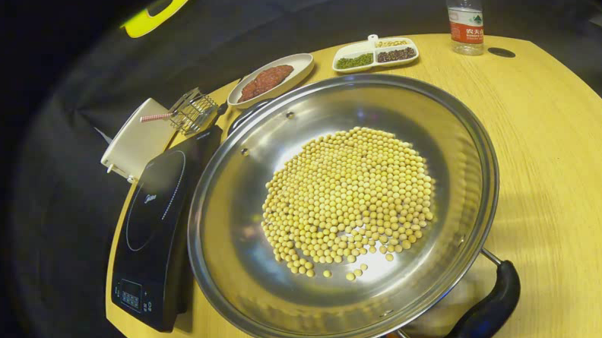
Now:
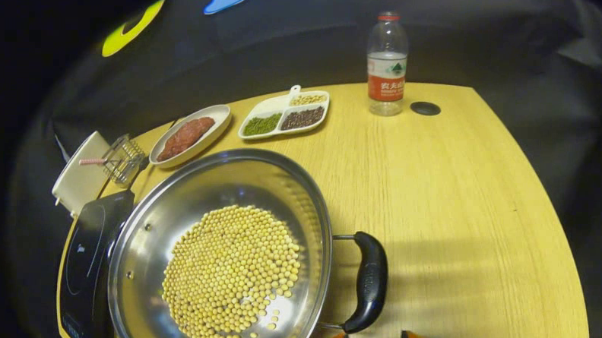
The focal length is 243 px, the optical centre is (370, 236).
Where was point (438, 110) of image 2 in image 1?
[512, 54]
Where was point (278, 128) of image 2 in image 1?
[376, 62]
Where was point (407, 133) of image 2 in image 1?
[497, 67]
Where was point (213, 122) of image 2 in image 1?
[292, 68]
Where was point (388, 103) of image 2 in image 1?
[468, 46]
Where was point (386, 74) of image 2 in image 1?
[470, 23]
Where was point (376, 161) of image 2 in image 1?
[483, 85]
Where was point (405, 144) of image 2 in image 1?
[500, 75]
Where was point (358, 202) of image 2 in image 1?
[482, 112]
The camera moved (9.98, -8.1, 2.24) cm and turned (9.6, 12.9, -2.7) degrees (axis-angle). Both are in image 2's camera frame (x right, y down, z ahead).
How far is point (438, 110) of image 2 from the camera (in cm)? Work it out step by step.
Same point in image 1: (512, 54)
Lens distortion: too large to triangulate
Depth ≈ 38.1 cm
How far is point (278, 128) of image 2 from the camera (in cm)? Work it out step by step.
Same point in image 1: (376, 62)
Lens distortion: too large to triangulate
Depth ≈ 34.3 cm
